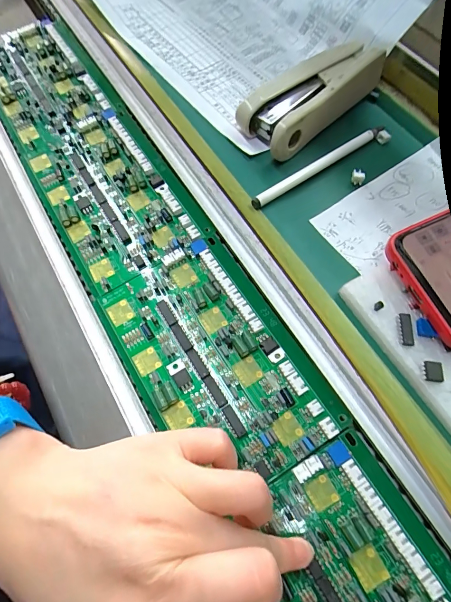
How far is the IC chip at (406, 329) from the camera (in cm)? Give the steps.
Endpoints: (403, 313), (408, 346)
Actual size ≈ 2.0 cm
Size in pixels = √((408 − 403)² + (346 − 313)²) = 33 px
Focal length ≈ 360 px
Distance = focal length × actual size / size in pixels = 360 × 2.0 / 33 = 21.8 cm
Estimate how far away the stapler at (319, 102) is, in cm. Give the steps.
Endpoints: (264, 143), (380, 48)
Actual size ≈ 11.5 cm
Size in pixels = √((380 − 264)² + (143 − 48)²) = 150 px
Distance = focal length × actual size / size in pixels = 360 × 11.5 / 150 = 27.6 cm
